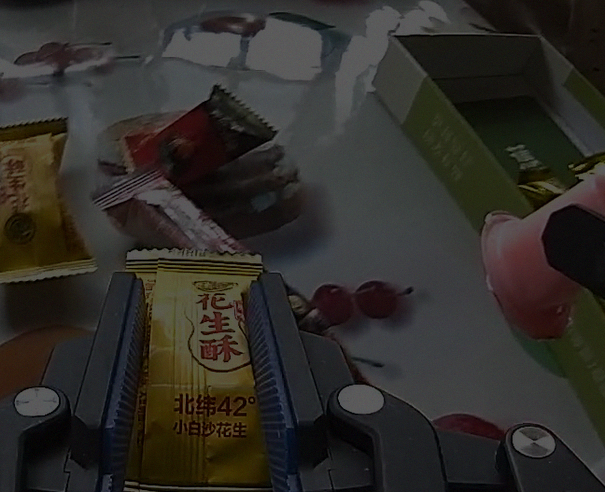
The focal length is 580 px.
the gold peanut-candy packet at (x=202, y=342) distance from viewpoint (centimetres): 11.6
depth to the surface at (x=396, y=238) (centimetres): 26.4
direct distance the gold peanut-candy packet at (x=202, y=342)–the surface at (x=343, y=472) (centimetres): 4.8
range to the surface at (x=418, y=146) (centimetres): 30.6
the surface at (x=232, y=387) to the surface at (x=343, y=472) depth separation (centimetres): 3.2
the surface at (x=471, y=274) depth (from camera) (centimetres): 26.3
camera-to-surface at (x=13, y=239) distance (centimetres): 18.9
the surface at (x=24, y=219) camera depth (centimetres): 19.2
